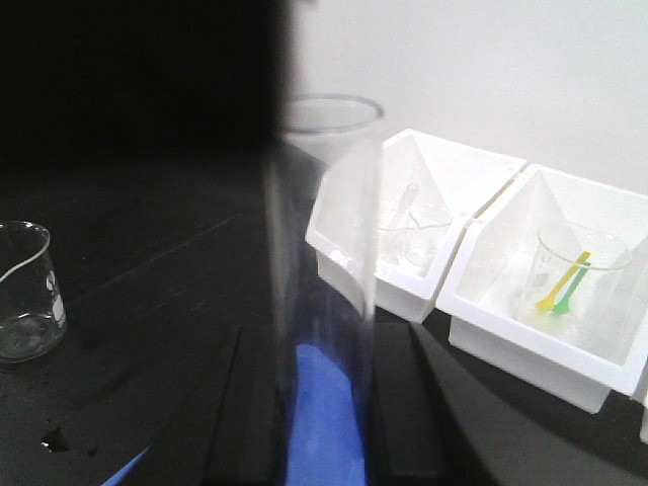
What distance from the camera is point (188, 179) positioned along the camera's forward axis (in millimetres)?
784

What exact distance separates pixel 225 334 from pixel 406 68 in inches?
16.95

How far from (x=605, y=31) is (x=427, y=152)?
0.227m

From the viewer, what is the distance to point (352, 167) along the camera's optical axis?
123 millimetres

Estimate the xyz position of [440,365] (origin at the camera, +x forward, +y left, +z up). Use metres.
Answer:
(0.091, -0.021, -0.025)

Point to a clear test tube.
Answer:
(324, 253)

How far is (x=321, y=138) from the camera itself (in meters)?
0.103

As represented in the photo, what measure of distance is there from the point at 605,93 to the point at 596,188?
0.347 feet

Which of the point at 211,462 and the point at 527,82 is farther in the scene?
the point at 527,82

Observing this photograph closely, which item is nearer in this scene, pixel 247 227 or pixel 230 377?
pixel 230 377

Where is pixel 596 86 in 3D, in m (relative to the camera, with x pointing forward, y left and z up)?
(0.559, -0.301, 0.157)

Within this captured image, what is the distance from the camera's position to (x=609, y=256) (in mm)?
548

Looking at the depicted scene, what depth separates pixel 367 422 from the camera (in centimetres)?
9.1

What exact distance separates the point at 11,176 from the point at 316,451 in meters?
0.825

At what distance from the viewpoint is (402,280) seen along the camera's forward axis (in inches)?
18.05

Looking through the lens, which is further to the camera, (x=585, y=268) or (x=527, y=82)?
(x=527, y=82)

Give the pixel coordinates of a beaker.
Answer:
(578, 273)

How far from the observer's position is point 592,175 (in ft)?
1.954

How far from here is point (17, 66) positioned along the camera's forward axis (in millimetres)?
755
